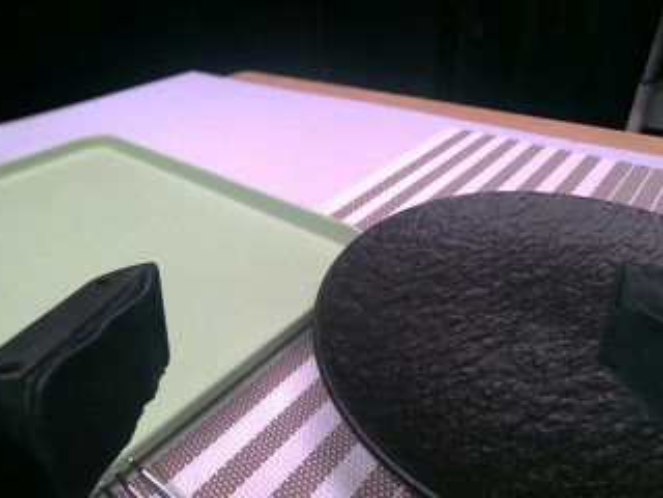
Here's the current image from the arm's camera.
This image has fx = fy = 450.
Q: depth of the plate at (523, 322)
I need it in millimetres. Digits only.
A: 203
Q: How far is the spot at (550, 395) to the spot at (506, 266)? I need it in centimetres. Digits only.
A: 8.2
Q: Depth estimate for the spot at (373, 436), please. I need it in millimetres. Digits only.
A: 148
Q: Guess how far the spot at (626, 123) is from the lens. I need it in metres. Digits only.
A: 1.530
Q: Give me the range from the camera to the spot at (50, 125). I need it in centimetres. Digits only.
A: 55.5
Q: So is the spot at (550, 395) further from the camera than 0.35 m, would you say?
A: no
